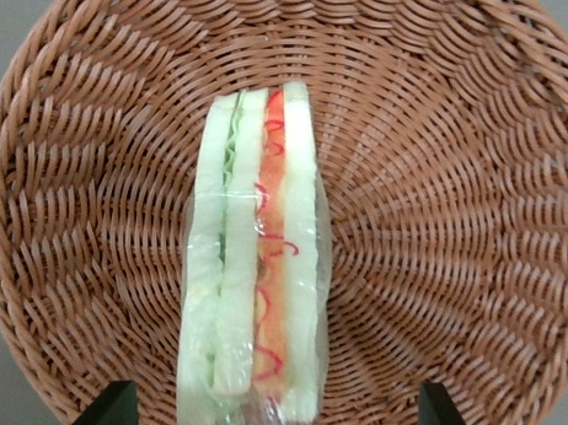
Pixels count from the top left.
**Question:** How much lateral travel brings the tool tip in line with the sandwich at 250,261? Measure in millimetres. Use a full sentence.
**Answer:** The arm's lateral step to align the jaws with the sandwich at 250,261 is 12 millimetres to the left.

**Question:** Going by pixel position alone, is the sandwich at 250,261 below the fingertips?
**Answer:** No.

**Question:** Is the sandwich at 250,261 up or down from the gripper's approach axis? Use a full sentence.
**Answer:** In the gripper's frame, pointing straight at the sandwich at 250,261 requires the gripper to move up.

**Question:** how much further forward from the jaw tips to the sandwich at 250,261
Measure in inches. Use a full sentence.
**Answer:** Moving straight along its axis, the tool tip reaches the level of the sandwich at 250,261 after 0.7 inches.

